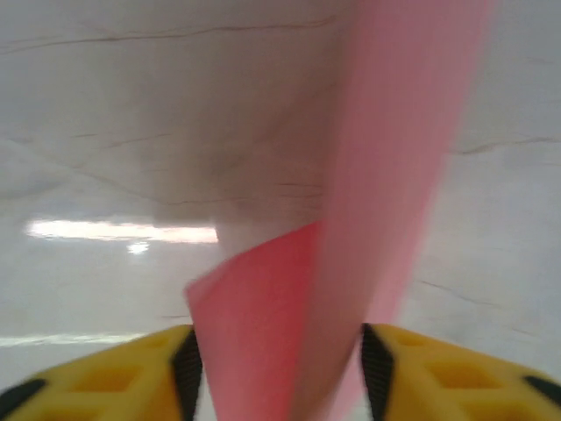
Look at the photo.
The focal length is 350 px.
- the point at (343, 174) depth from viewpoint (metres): 0.12
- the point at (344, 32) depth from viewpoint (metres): 0.10
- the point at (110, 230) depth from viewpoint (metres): 0.12
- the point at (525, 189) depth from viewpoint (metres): 0.14
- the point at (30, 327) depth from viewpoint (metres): 0.13
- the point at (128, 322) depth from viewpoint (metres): 0.14
